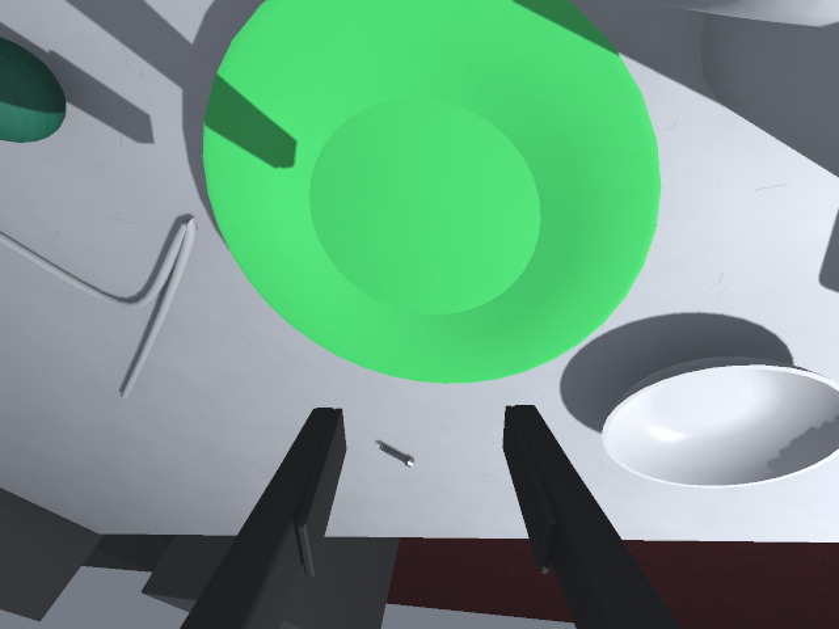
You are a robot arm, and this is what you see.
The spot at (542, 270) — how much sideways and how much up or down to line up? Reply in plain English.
About 0.062 metres to the right and 0.015 metres up.

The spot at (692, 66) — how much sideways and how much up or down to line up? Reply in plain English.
About 0.097 metres to the right and 0.098 metres up.

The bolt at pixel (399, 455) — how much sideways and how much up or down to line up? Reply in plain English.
About 0.020 metres to the left and 0.186 metres down.

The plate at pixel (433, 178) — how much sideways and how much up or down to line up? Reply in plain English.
About 0.005 metres to the right and 0.059 metres up.

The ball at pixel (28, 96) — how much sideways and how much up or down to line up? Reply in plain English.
About 0.169 metres to the left and 0.093 metres up.

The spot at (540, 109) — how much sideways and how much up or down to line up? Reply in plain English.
About 0.045 metres to the right and 0.085 metres up.

